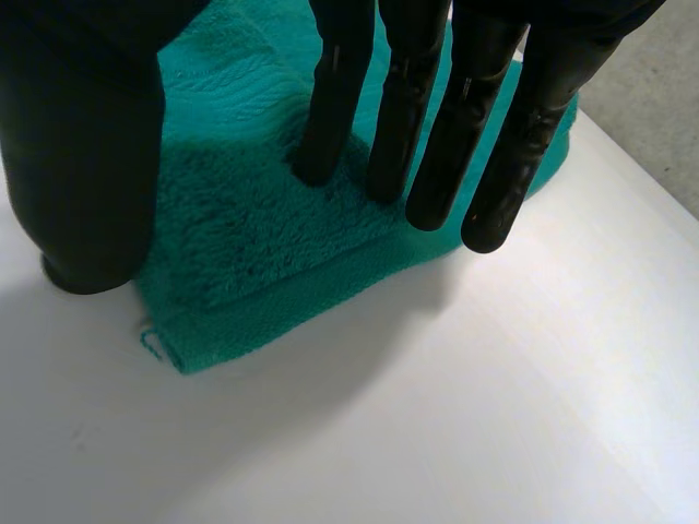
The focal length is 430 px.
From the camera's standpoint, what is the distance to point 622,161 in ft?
1.759

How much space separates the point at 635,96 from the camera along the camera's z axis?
553 mm

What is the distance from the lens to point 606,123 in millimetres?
580

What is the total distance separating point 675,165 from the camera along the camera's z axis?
21.61 inches

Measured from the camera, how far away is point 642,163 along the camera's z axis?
56.8 cm

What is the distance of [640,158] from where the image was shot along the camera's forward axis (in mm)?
568

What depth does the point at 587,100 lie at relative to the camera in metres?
0.585

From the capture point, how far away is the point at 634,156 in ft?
1.876

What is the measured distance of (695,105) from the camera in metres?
0.520
